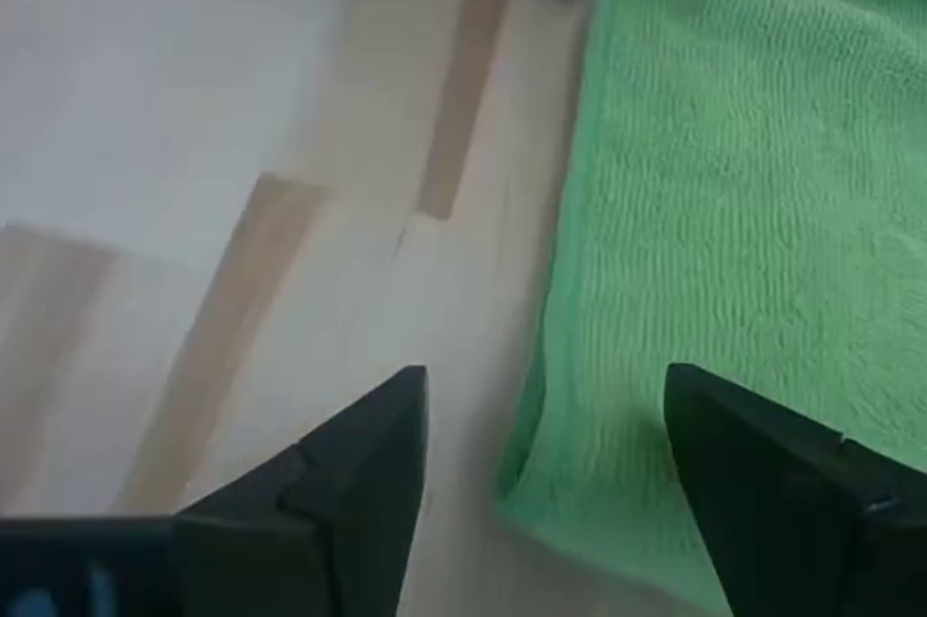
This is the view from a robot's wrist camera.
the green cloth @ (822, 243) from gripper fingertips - 8.3 cm
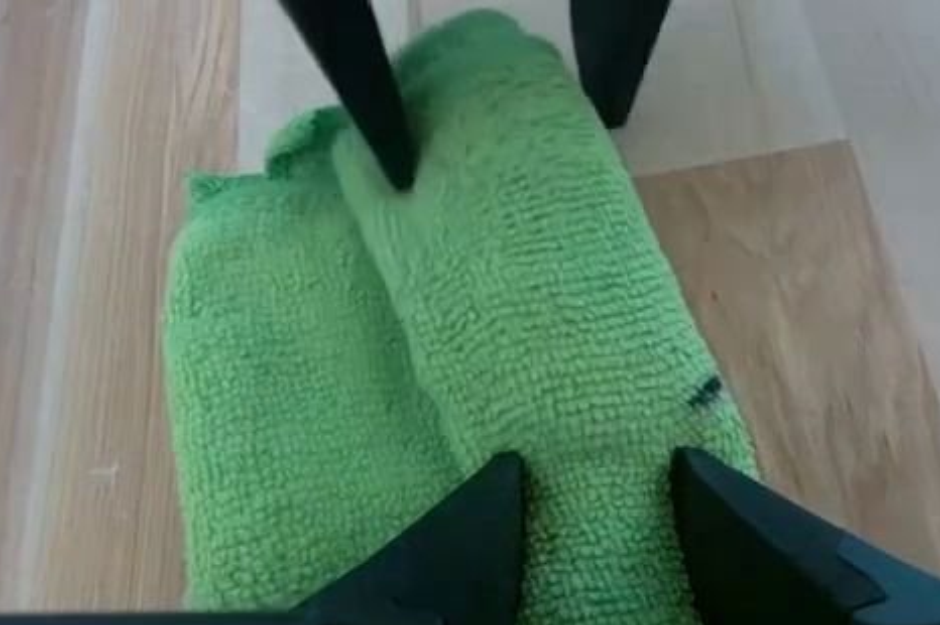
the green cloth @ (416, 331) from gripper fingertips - 4.0 cm
